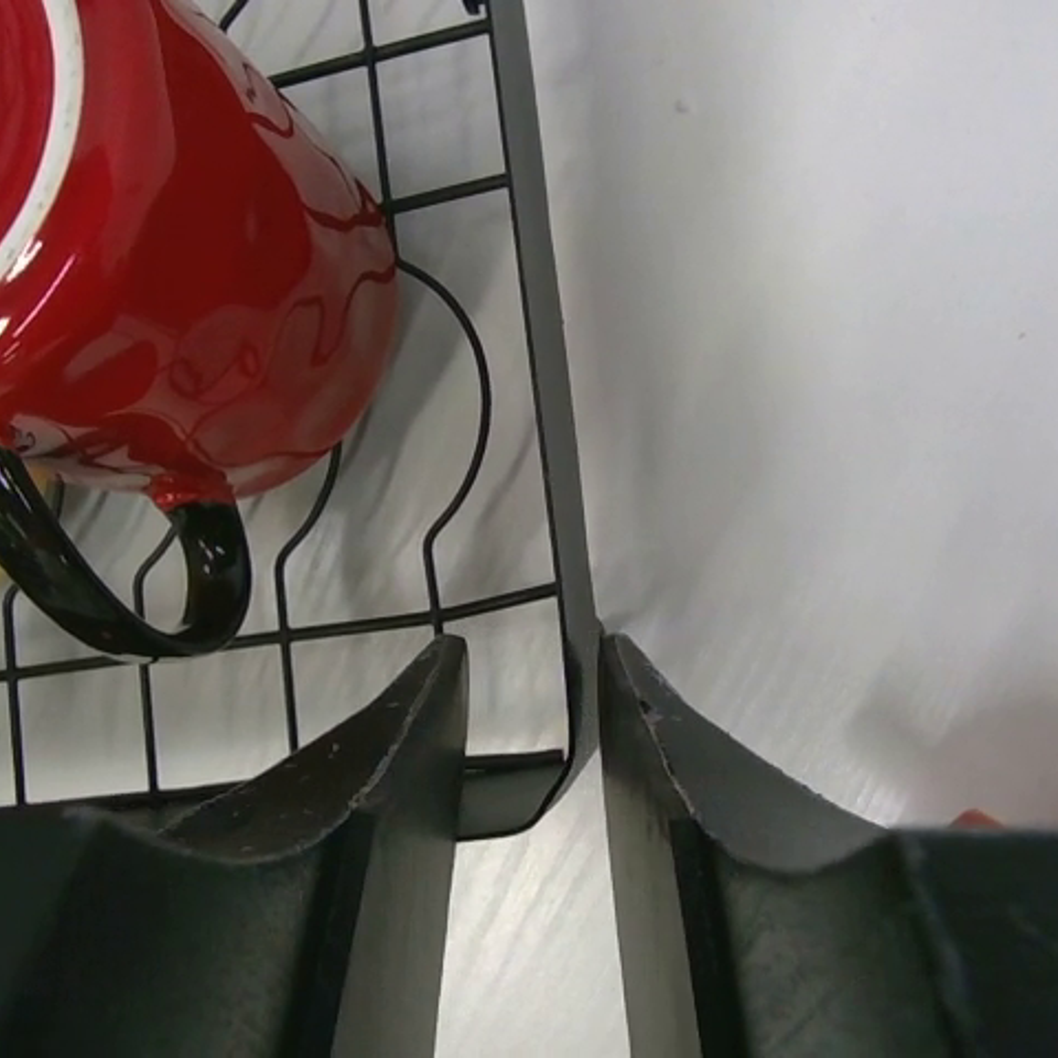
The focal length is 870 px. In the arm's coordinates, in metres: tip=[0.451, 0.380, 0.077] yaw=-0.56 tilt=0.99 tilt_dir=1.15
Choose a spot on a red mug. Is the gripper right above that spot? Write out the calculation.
Red mug: at (124, 276)
Spot straight below the gripper: (580, 646)
Offset right in the picture ≈ -0.041 m
Offset up in the picture ≈ 0.048 m
Picture right, in the arm's axes = (cos(yaw), sin(yaw)) = (cos(-0.56), sin(-0.56)) = (0.847, -0.531)
Picture up, in the arm's axes = (-sin(yaw), cos(yaw)) = (0.531, 0.847)
Move = offset right · picture right + offset up · picture up = -0.041 · (0.847, -0.531) + 0.048 · (0.531, 0.847) = (-0.009, 0.062) m
Goal = tip + move = (0.451, 0.380) + (-0.009, 0.062) = (0.442, 0.442) m
Length of the move = √((-0.009)² + 0.062²) = 0.063 m
Lined up (within 0.02 m)? 0.063 ≥ 0.02, so no
